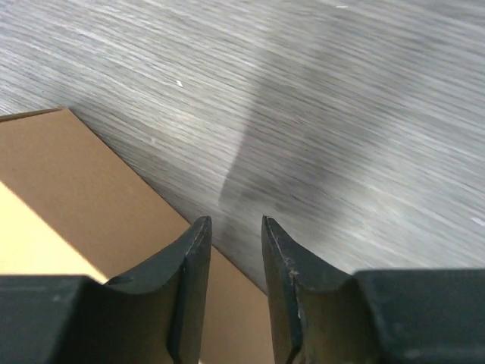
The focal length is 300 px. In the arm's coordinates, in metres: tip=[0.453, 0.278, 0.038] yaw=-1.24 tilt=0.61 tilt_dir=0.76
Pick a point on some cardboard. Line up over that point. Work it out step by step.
Cardboard: at (79, 214)
Going straight down, the gripper lands at: (243, 207)
Gap right in the image ≈ -0.062 m
Gap up in the image ≈ 0.010 m (measured parallel to the ground, though from here the point appears below the landing spot)
Image right, in the arm's axes = (cos(yaw), sin(yaw)) = (cos(-1.24), sin(-1.24)) = (0.325, -0.946)
Image up, in the arm's axes = (-sin(yaw), cos(yaw)) = (0.946, 0.325)
Move = gap right · image right + gap up · image up = -0.062 · (0.325, -0.946) + 0.010 · (0.946, 0.325) = (-0.011, 0.062) m
Goal = tip + move = (0.453, 0.278) + (-0.011, 0.062) = (0.442, 0.340) m
Length of the move = √((-0.011)² + 0.062²) = 0.063 m
Lined up before the move (within 0.02 m)? 0.063 ≥ 0.02, so no
